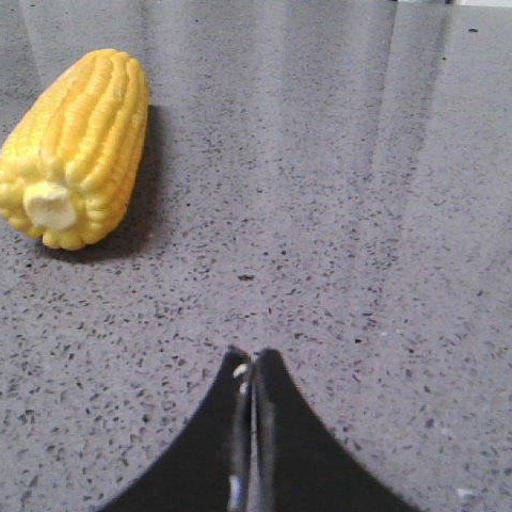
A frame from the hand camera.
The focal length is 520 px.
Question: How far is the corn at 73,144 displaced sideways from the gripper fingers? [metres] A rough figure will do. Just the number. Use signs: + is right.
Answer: -0.07

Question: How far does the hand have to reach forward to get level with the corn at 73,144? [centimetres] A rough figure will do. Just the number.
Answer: 10

